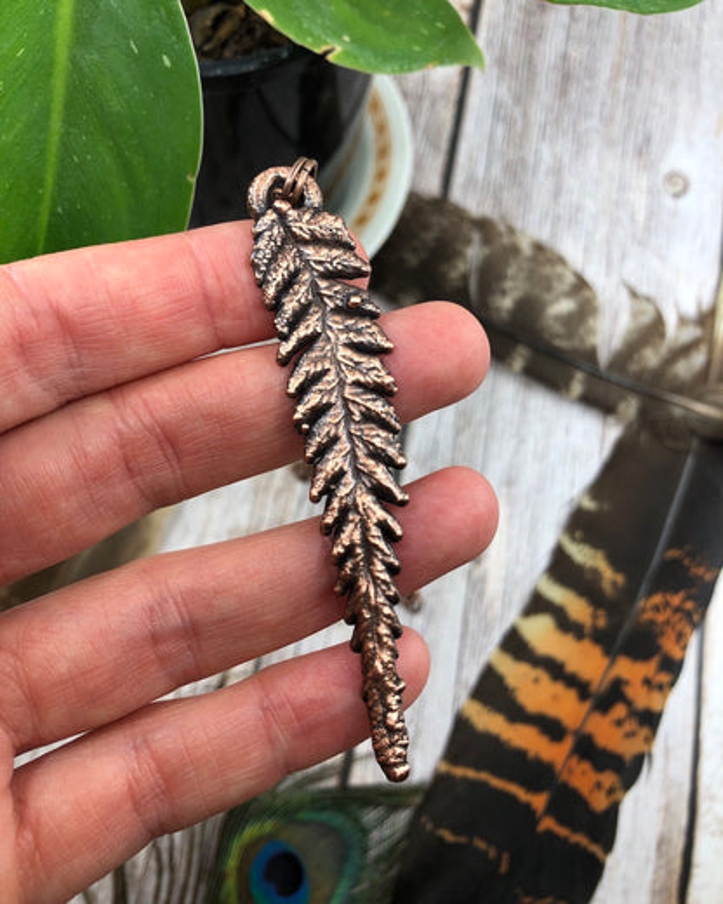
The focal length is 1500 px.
- the copper electroformed pendant at [338, 419] actual length: 4.2 inches
- the copper electroformed pendant at [338, 419]_width: 0.7 inches
